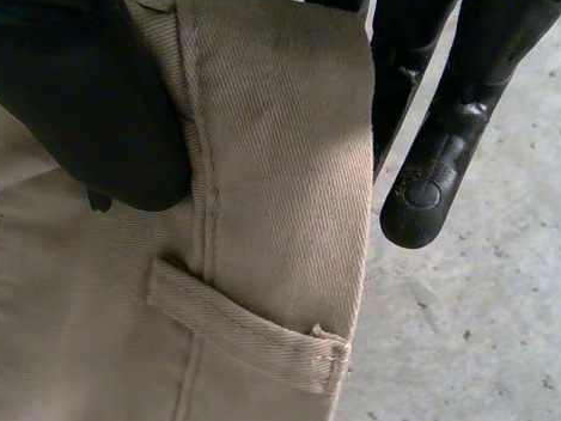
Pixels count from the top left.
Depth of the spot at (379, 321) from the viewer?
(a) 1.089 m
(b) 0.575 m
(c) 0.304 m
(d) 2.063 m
(b)

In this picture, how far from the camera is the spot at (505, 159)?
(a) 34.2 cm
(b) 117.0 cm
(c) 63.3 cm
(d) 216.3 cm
(c)

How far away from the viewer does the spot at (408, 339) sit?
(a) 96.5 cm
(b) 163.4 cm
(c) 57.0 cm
(c)

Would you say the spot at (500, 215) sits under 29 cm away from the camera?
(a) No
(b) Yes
(a)

